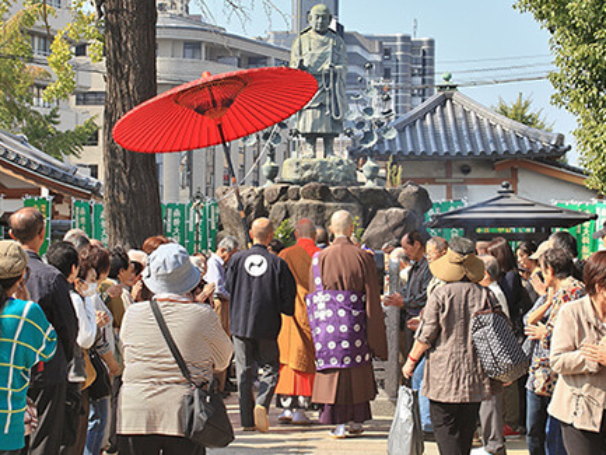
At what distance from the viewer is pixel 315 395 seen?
8.44 meters

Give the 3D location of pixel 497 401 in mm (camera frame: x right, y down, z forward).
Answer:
(1658, 1480, 7880)

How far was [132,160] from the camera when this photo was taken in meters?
9.38

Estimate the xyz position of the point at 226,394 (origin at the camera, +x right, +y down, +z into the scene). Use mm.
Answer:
(-923, 1994, 10941)

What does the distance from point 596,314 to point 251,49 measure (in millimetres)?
48881

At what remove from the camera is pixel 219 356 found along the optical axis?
4.74m

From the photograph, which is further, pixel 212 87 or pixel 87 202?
pixel 87 202

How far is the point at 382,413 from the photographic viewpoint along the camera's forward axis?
387 inches

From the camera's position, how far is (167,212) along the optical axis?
18.9m

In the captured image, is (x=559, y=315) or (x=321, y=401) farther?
(x=321, y=401)

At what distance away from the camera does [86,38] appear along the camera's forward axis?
9.75 m

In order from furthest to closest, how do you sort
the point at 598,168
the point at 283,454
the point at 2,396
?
the point at 598,168
the point at 283,454
the point at 2,396

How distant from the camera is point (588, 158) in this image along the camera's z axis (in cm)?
1150

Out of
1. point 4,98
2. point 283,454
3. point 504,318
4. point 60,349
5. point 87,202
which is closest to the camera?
point 60,349

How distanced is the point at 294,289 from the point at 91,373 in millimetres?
2731

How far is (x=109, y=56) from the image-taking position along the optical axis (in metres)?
9.17

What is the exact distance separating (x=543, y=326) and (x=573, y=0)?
564 centimetres

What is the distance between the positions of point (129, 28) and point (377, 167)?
12593 mm

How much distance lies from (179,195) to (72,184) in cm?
3610

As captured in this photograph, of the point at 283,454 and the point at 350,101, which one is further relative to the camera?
the point at 350,101

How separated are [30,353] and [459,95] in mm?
24001

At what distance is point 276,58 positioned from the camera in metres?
56.1

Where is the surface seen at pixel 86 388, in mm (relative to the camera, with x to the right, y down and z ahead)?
(-1493, 1108, 6253)
